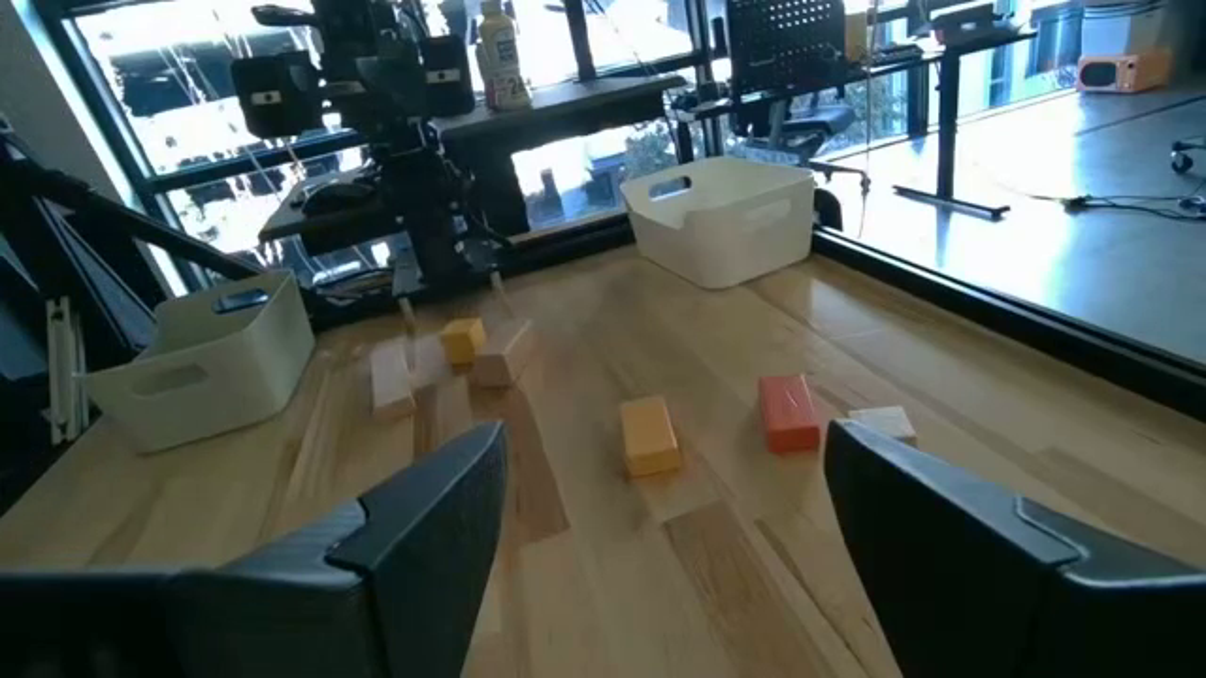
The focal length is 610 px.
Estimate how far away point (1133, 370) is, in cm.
34.2
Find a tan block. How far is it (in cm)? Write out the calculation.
Pixel: (504, 356)
Edge pixels: (486, 342), (525, 366)
Size in the image = √((525 − 486)² + (366 − 342)²) = 46 px
Real size ≈ 3.7 cm
Distance from the camera = focal length × real size ÷ size in the image = 610 × 3.7 ÷ 46 = 49.1 cm
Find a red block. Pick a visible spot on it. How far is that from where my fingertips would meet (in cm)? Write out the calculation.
Where the fingertips would meet: pixel (674, 443), depth ≈ 10.9 cm
Red block: pixel (788, 417), depth ≈ 35.8 cm
Ahead = object depth − fingertip depth = 35.8 − 10.9 = 24.9 cm
Right of the fingertips ≈ 9.1 cm
Down from the fingertips ≈ 2.7 cm
Distance = √(ahead² + right² + down²) = √(24.9² + 9.1² + 2.7²) = 26.6 cm
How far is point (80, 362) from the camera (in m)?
0.589
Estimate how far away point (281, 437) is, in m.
0.482
